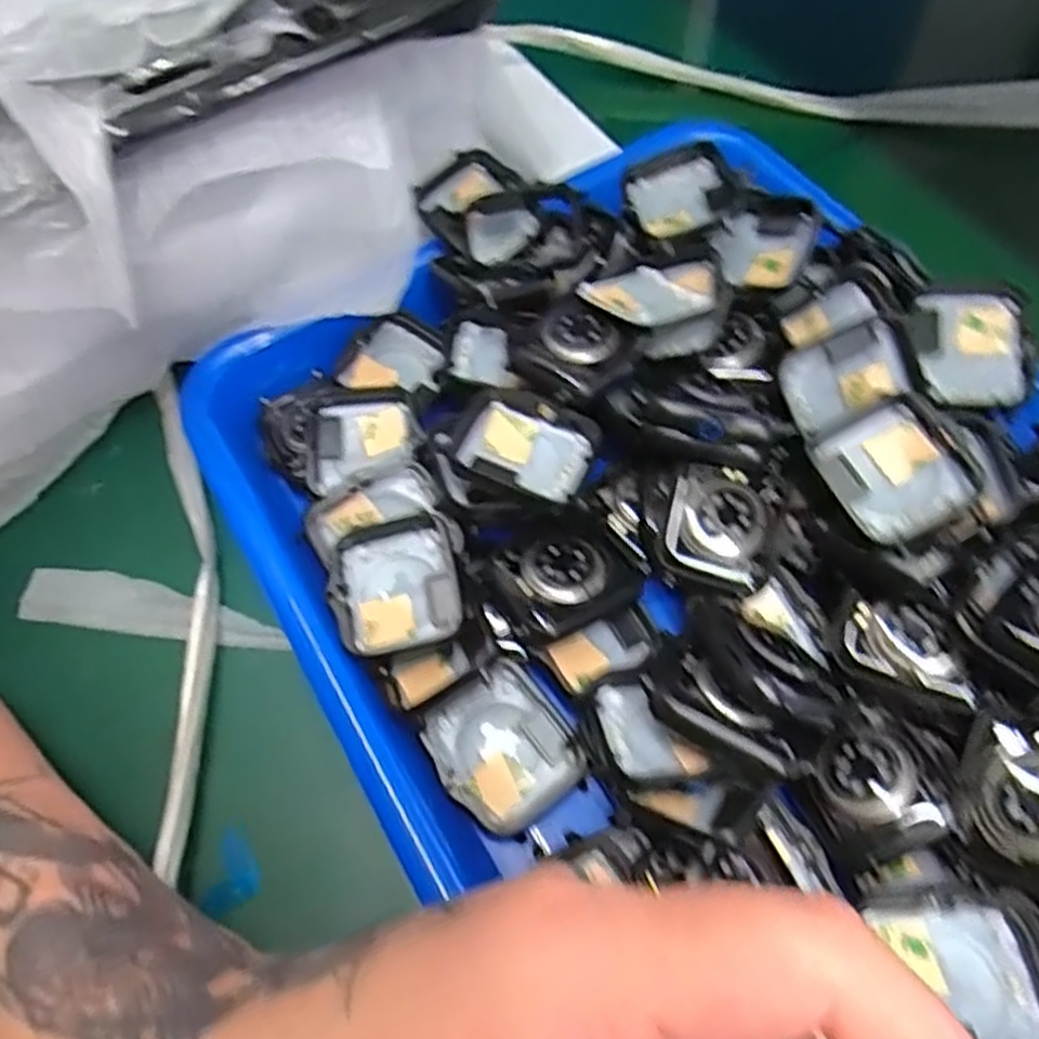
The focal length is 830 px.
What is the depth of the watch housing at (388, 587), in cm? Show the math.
Endpoints: (329, 603), (459, 575)
Actual size ~ 4.1 cm
Size in pixels = sqrt((459 - 329)**2 + (603 - 575)**2) = 133 px
Distance = focal length * actual size / size in pixels = 830 * 4.1 / 133 = 25.6 cm
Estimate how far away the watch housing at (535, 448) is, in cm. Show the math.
Endpoints: (461, 417), (588, 471)
Actual size ~ 4.4 cm
Size in pixels = sqrt((588 - 461)**2 + (471 - 417)**2) = 138 px
Distance = focal length * actual size / size in pixels = 830 * 4.4 / 138 = 26.5 cm
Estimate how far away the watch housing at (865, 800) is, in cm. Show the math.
Endpoints: (817, 829), (954, 752)
Actual size ~ 4.2 cm
Size in pixels = sqrt((954 - 817)**2 + (829 - 752)**2) = 157 px
Distance = focal length * actual size / size in pixels = 830 * 4.2 / 157 = 22.2 cm
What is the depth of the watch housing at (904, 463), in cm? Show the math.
Endpoints: (833, 498), (956, 433)
Actual size ~ 4.0 cm
Size in pixels = sqrt((956 - 833)**2 + (498 - 433)**2) = 139 px
Distance = focal length * actual size / size in pixels = 830 * 4.0 / 139 = 23.9 cm
